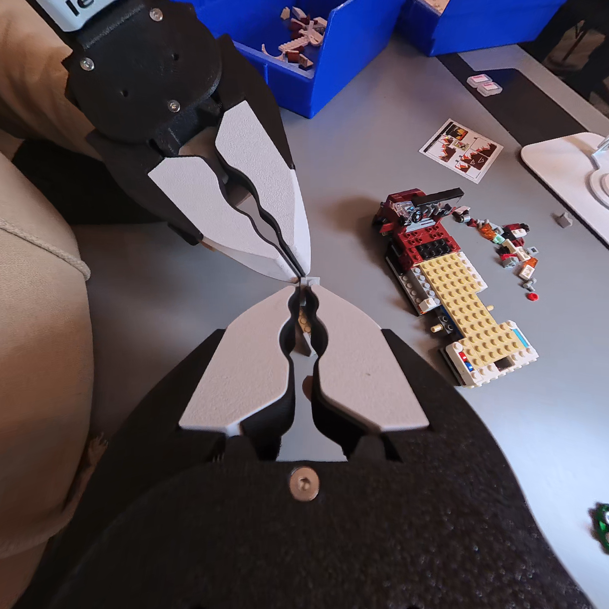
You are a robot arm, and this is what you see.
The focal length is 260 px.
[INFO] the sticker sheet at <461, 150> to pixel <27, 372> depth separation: 198 mm
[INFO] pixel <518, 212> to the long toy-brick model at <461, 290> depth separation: 76 mm
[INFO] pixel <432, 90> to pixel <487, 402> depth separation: 188 mm
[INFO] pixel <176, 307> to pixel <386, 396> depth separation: 145 mm
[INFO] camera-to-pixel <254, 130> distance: 132 mm
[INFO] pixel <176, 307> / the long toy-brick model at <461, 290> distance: 245 mm
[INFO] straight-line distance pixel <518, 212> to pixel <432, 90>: 247 mm
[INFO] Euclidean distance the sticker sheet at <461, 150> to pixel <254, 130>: 332 mm
